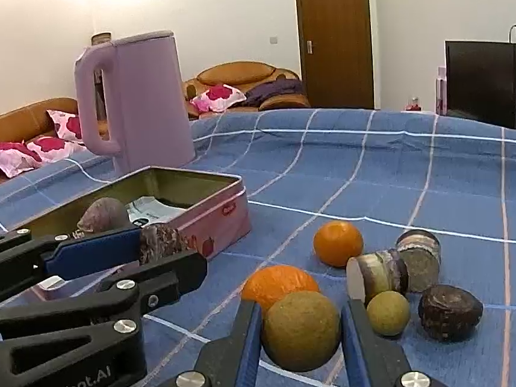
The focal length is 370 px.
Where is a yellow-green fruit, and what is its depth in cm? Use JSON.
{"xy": [301, 325], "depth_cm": 10.8}
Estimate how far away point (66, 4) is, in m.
3.150
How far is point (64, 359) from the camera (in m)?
0.077
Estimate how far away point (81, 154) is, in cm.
58.7
